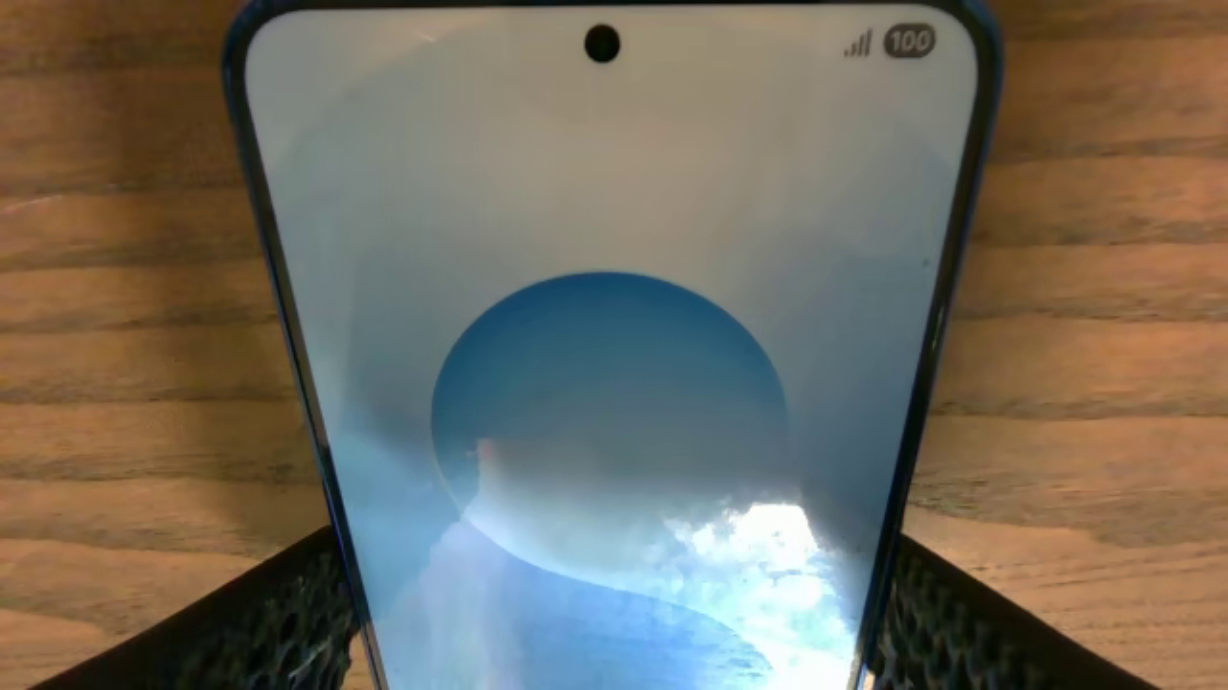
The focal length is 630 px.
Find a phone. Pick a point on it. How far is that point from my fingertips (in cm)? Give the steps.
Where the fingertips would meet: pixel (613, 566), depth ≈ 9.5 cm
Phone: pixel (611, 204), depth ≈ 6.5 cm
Forward = object depth - fingertip depth = 6.5 - 9.5 = -3.0 cm
Right of the fingertips ≈ 0.0 cm
Down from the fingertips ≈ -4.9 cm
Straight-line distance = sqrt(forward^2 + right^2 + down^2) = sqrt((-3.0)^2 + 0.0^2 + (-4.9)^2) = 5.7 cm
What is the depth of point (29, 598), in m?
0.100
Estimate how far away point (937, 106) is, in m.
0.062
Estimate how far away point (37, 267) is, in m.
0.077
